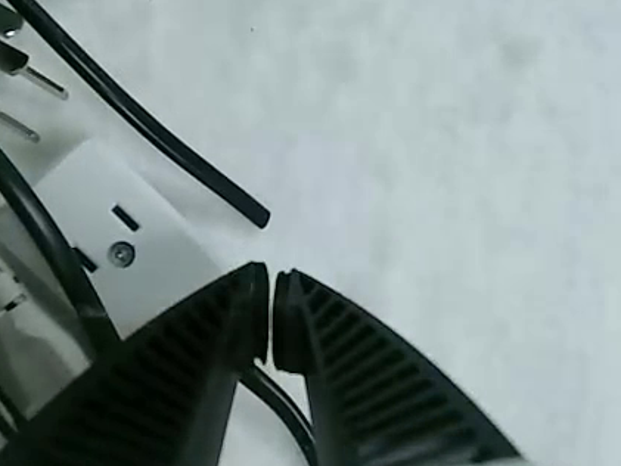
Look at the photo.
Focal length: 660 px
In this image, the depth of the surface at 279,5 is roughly 17 centimeters.
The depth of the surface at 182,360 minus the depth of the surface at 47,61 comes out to -6 centimeters.
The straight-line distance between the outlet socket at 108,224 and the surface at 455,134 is 9 centimeters.
